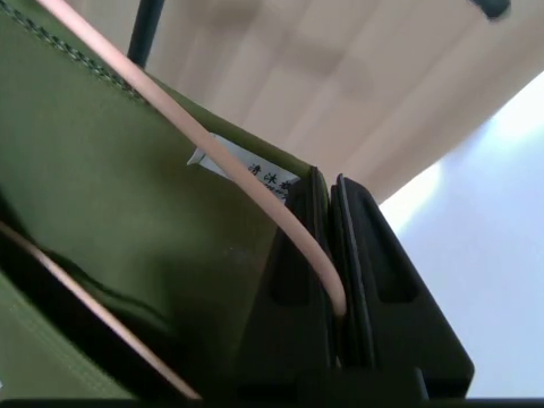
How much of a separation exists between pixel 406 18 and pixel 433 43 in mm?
85

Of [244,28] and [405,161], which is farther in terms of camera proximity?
[405,161]

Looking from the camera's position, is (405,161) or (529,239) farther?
(405,161)

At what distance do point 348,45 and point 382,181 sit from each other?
1.452ft

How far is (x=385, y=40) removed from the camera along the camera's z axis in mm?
735

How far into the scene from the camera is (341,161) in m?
0.991

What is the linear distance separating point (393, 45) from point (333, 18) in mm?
151

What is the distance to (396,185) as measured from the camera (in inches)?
39.85

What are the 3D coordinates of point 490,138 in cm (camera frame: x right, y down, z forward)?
(49.0, -14.6, 79.4)

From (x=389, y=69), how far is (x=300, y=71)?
0.634 ft

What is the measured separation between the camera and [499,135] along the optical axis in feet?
2.552

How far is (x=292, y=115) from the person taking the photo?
2.924ft

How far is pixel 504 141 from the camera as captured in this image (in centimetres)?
76.8

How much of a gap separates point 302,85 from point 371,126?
0.210 m

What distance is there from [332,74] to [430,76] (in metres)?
0.213

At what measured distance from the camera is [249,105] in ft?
2.802

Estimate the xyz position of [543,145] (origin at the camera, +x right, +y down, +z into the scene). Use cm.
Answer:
(55.0, -11.8, 70.6)

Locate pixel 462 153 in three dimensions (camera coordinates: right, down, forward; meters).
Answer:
(0.454, -0.119, 0.847)

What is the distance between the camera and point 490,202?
78.4cm

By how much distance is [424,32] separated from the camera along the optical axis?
0.722 metres
